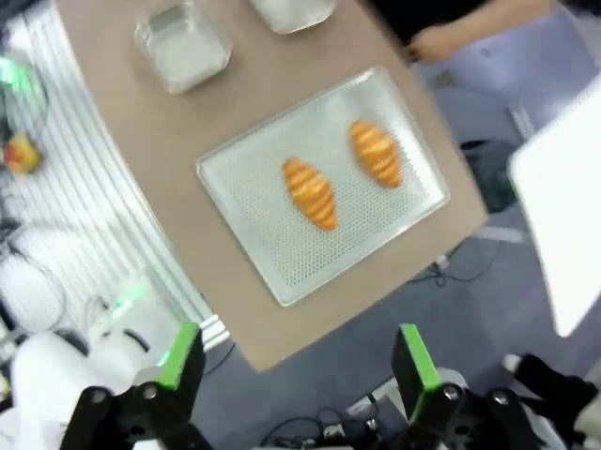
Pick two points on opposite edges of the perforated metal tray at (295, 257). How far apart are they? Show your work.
Physical span ≈ 31.1 cm
Endpoints: (285, 112), (371, 252)
Apparent span = √((371 - 285)² + (252 - 112)²) = 164 px
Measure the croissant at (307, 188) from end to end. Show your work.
Physical span ≈ 13.0 cm
Endpoints: (284, 164), (336, 217)
Apparent span = √((336 - 284)² + (217 - 164)²) = 74 px
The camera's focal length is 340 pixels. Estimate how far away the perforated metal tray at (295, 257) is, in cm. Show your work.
Depth = focal length × physical span / apparent span = 340 × 31.1 / 164 = 64.5 cm
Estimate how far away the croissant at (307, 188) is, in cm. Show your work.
Depth = focal length × physical span / apparent span = 340 × 13.0 / 74 = 59.7 cm
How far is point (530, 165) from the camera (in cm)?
71.2
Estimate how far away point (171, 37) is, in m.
0.548
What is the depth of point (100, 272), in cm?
68.1
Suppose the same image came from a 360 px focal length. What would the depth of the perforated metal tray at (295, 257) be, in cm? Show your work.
Depth = focal length × physical span / apparent span = 360 × 31.1 / 164 = 68.3 cm
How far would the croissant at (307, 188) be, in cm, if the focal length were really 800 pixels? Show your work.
Depth = focal length × physical span / apparent span = 800 × 13.0 / 74 = 140.5 cm
